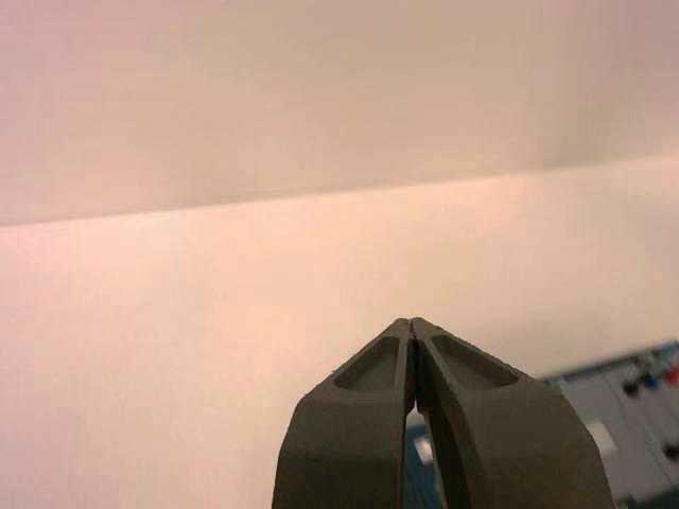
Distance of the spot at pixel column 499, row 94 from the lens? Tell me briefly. 22.9 inches, roughly.
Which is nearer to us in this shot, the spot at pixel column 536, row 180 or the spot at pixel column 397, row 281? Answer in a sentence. The nearer one is the spot at pixel column 397, row 281.
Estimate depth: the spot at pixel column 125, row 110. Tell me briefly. Approximately 19.8 inches.
